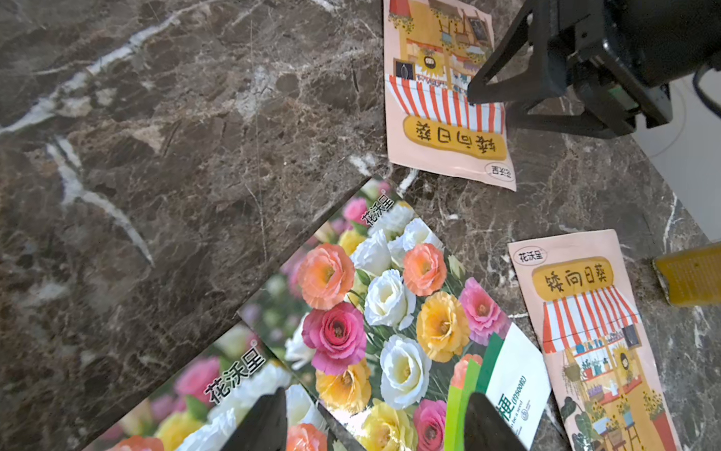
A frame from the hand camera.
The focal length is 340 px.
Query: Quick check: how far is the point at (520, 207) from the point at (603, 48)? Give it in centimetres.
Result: 12.2 centimetres.
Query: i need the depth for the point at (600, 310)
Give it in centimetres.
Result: 25.7 centimetres.
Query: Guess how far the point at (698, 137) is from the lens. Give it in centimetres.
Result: 37.0 centimetres.
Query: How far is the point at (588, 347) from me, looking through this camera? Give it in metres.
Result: 0.241 metres.
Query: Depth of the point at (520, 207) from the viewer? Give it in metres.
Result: 0.263 metres.
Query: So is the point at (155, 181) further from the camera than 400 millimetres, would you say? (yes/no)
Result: No.
